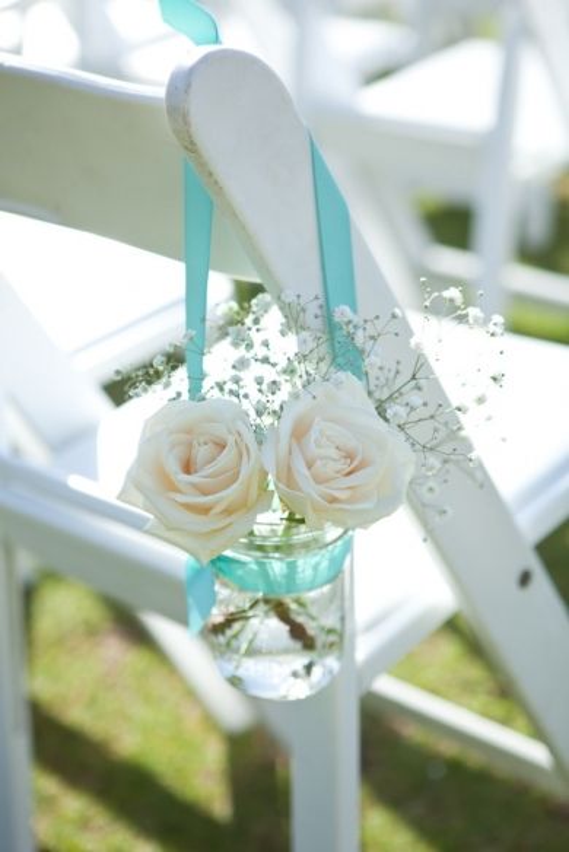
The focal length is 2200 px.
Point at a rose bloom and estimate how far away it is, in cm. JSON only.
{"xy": [199, 476], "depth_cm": 110.5}
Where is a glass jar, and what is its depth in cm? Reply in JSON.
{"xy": [280, 609], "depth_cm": 125.0}
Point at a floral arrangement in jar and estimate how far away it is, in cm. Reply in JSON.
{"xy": [291, 471], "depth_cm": 110.1}
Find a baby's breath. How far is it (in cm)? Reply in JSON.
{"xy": [312, 353], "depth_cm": 116.6}
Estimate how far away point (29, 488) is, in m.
1.410
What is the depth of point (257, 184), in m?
1.108
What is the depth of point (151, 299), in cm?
159.3
